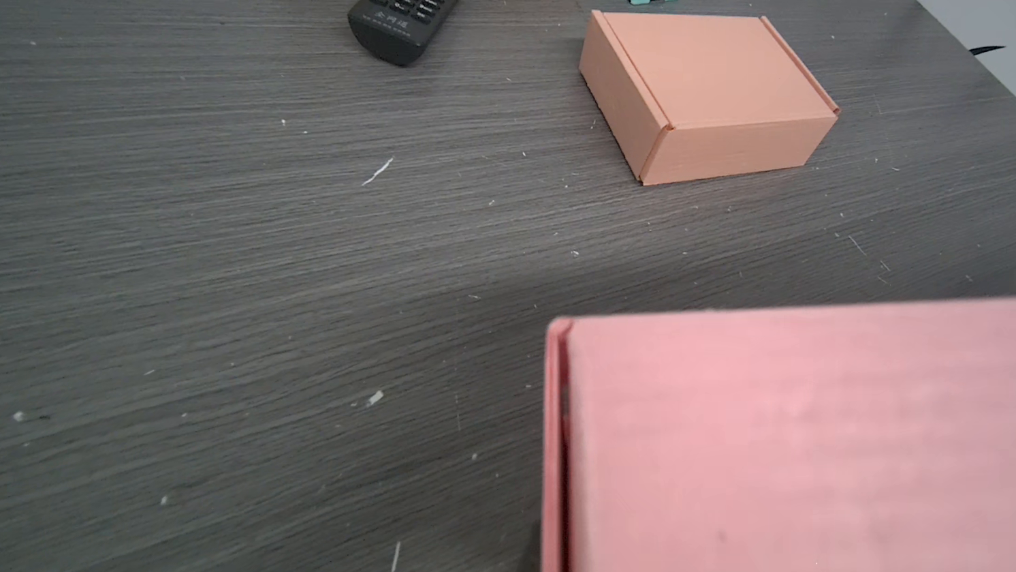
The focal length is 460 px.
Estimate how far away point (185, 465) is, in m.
0.17
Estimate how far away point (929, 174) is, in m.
0.38
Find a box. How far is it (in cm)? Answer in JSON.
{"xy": [712, 101], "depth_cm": 28.0}
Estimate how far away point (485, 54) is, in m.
0.31
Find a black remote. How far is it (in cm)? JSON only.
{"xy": [399, 13], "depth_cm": 27.6}
